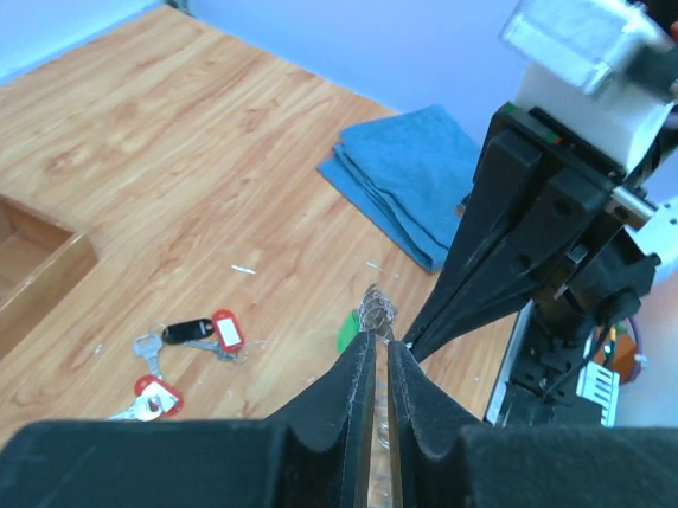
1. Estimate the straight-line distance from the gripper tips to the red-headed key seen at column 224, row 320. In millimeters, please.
about 348mm
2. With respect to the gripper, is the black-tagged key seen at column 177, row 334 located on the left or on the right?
left
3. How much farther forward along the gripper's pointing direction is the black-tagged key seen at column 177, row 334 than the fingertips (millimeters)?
about 162mm
